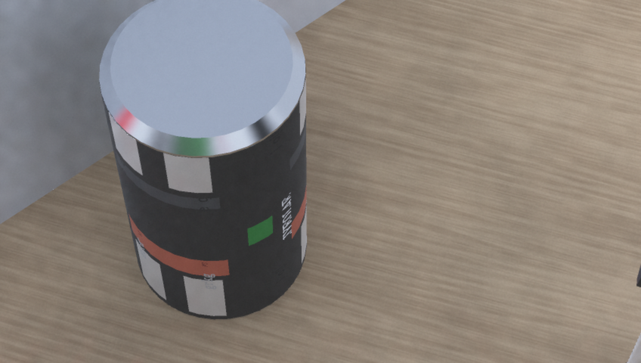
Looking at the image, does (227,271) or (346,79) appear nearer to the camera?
(227,271)

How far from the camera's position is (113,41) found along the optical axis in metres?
0.455

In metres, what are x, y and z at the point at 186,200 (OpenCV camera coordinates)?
(-0.043, 0.006, 0.459)

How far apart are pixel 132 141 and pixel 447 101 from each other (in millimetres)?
187

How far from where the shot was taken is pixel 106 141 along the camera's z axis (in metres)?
0.568

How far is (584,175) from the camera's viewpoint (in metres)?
0.572

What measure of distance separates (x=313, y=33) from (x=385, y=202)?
0.089 metres

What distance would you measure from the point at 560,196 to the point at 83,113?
0.191 m

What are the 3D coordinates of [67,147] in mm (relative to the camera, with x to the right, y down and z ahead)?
(-99, -13, 553)

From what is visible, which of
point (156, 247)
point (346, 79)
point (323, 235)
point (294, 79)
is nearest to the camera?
point (294, 79)

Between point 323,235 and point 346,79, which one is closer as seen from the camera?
point 323,235

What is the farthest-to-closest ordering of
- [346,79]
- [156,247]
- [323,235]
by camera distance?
[346,79]
[323,235]
[156,247]

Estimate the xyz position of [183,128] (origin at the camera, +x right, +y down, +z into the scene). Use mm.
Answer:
(-42, -16, 436)

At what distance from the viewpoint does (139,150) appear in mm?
444

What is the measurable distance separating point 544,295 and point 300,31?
0.158m

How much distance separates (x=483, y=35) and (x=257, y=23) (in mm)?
177

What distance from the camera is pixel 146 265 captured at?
522 millimetres

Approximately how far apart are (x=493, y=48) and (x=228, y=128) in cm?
20.2

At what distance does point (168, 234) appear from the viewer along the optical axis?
0.483 metres

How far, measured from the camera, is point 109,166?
1.880 ft

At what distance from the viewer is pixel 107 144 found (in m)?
0.571

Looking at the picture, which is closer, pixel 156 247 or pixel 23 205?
pixel 156 247

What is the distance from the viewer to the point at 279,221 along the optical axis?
48.9cm
